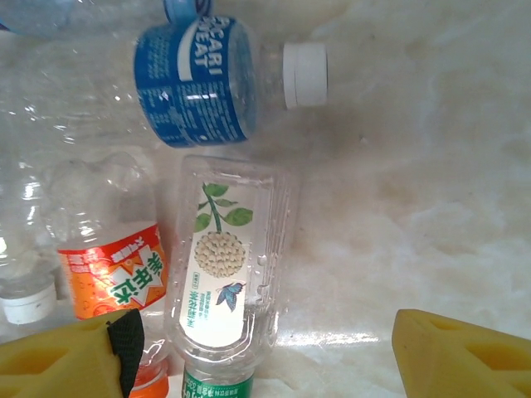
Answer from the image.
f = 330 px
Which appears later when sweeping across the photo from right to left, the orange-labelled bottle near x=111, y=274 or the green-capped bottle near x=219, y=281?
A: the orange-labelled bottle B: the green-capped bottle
A
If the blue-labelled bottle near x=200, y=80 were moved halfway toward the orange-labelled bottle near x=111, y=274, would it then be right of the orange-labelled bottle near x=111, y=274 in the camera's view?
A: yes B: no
A
